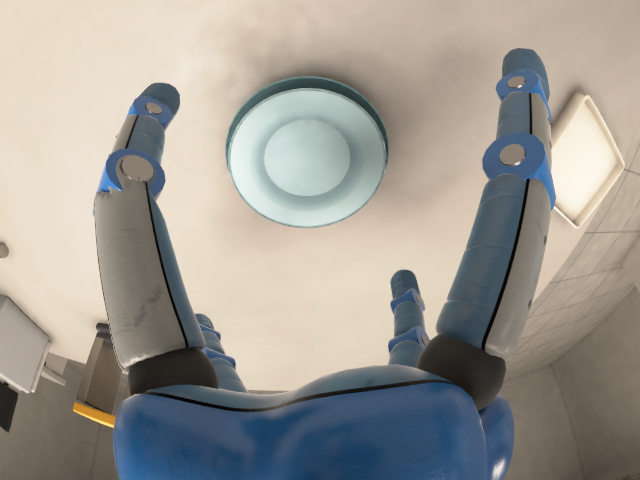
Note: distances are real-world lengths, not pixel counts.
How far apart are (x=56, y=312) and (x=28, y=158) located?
38.1cm

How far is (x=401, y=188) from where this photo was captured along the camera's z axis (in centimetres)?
21.8

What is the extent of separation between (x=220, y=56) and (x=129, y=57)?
2.75 inches

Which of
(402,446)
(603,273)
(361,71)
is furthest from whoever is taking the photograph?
(603,273)

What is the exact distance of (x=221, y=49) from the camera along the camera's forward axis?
5.40 inches

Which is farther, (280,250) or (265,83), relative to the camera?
(280,250)

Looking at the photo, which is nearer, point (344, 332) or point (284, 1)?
point (284, 1)

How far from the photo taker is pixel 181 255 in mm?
260

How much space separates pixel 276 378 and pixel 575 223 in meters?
0.585

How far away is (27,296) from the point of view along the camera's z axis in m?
0.325

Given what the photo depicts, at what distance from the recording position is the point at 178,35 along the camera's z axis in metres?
0.125

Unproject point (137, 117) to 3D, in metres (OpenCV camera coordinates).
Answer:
(-0.057, -0.038, 0.067)

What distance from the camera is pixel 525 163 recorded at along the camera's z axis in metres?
0.049

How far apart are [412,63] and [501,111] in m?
0.116

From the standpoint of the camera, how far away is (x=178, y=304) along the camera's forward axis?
1.90 inches

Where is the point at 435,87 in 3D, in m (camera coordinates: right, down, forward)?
(0.081, -0.106, 0.160)

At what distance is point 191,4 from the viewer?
0.112m

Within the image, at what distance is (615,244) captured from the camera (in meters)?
1.559

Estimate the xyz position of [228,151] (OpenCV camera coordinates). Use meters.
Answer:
(-0.060, -0.058, 0.168)

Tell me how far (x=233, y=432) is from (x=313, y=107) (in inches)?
5.91

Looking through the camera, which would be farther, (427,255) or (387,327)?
(387,327)

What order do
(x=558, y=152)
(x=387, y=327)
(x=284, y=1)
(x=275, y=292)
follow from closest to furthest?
(x=284, y=1)
(x=558, y=152)
(x=275, y=292)
(x=387, y=327)

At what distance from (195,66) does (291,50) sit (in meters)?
0.064
